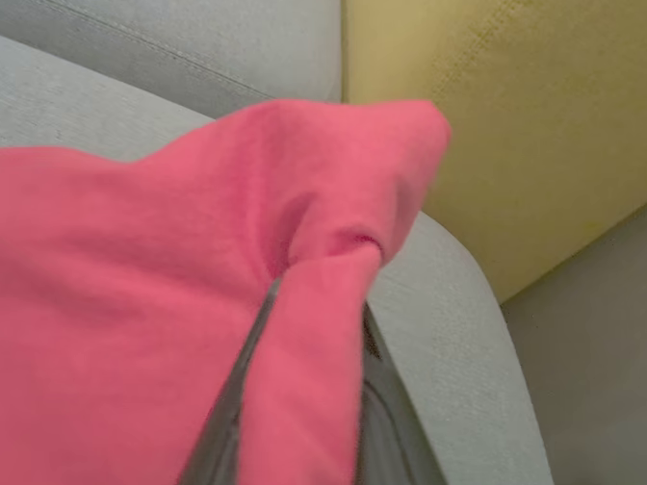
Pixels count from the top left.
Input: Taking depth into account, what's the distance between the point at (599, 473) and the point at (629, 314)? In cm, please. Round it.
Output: Approx. 22 centimetres.
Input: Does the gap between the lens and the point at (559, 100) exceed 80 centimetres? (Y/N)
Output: N.
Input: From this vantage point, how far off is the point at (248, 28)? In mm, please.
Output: Approx. 491 millimetres.
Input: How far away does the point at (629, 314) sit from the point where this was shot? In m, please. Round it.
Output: Approx. 0.53 metres.
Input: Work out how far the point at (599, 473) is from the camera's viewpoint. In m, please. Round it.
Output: Approx. 0.59 metres.
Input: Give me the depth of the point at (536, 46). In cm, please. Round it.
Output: Approx. 39 centimetres.
